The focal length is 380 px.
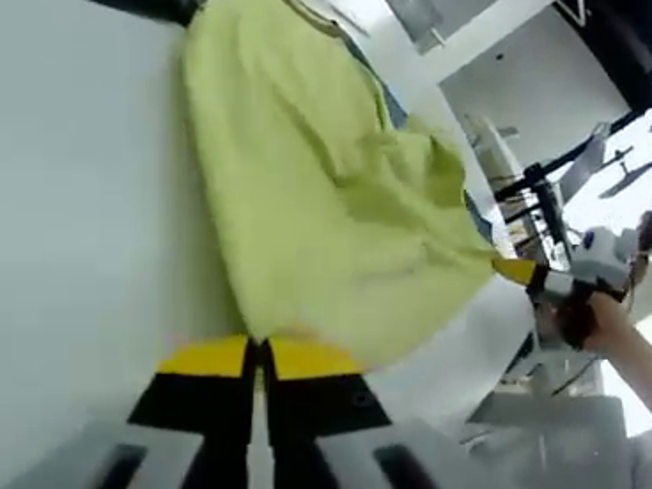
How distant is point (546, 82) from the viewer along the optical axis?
4137 millimetres

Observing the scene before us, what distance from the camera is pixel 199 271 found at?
15.0 centimetres

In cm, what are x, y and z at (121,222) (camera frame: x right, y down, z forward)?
(-7.8, -0.7, 12.8)

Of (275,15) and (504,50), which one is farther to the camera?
(504,50)

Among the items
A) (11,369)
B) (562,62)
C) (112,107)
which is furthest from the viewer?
(562,62)

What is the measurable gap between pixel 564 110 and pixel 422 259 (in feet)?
17.00

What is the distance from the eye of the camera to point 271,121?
212 millimetres

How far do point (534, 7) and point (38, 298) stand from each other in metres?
5.36

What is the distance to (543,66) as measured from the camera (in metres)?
4.13

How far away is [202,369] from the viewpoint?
0.314ft

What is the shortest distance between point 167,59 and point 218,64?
33 millimetres

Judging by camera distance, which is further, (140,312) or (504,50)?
(504,50)

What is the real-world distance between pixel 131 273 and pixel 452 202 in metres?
0.34

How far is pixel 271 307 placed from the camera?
0.513ft

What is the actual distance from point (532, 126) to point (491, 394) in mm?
5019

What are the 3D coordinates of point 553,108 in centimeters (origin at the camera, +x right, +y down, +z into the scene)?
(318.1, -160.7, 412.7)

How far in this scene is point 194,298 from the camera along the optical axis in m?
0.14

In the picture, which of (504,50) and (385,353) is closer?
(385,353)

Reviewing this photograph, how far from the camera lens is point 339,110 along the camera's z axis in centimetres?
29.3

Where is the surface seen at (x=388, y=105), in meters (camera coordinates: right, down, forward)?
(0.086, -0.175, 0.454)

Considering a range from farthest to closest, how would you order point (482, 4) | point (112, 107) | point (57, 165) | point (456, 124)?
point (482, 4) → point (456, 124) → point (112, 107) → point (57, 165)

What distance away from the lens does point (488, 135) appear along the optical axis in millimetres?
2253

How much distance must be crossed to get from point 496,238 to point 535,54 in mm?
5077
